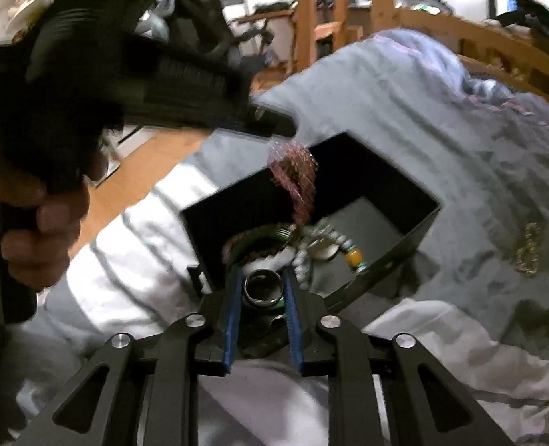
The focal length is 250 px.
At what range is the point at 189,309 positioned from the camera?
17.8 centimetres

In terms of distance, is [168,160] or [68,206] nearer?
[68,206]

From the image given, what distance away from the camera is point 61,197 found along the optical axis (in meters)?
0.070

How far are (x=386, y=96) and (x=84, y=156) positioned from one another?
378 millimetres

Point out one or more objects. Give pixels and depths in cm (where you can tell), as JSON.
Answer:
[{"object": "gold chain", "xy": [528, 250]}, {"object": "black open box", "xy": [418, 206], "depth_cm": 18.0}, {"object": "silver ring", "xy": [262, 286]}, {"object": "white bead string", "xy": [338, 236]}]

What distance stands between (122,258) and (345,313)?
0.205m

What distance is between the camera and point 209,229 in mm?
208

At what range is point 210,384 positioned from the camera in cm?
12.7

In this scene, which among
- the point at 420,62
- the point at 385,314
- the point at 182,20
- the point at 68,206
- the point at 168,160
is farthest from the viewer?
the point at 168,160

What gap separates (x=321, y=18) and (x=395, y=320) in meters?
2.212

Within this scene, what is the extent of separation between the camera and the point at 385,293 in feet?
0.613

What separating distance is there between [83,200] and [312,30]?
0.688 meters

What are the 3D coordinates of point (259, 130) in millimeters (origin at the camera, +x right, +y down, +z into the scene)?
(-8, -51, 130)

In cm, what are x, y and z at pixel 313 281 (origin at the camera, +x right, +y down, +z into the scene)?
(3.3, 4.8, 20.1)

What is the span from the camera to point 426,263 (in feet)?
0.631

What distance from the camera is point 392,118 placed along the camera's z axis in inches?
11.38

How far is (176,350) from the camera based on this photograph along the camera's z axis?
62mm

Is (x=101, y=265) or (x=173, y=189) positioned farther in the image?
(x=173, y=189)
